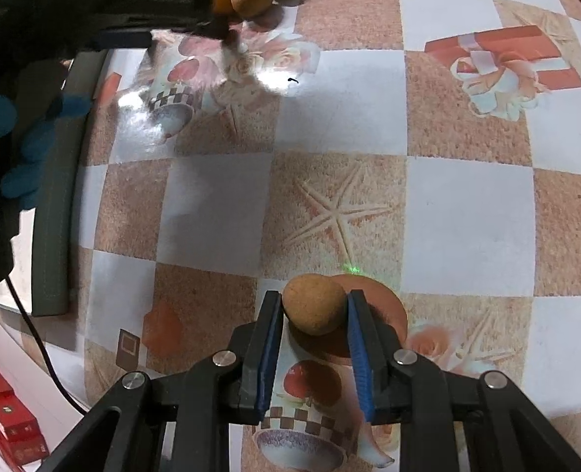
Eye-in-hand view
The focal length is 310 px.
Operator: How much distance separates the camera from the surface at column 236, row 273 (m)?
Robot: 0.149 metres.
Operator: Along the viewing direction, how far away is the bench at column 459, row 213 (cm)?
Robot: 12.1 centimetres.
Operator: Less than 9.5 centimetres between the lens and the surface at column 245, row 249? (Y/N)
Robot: N.
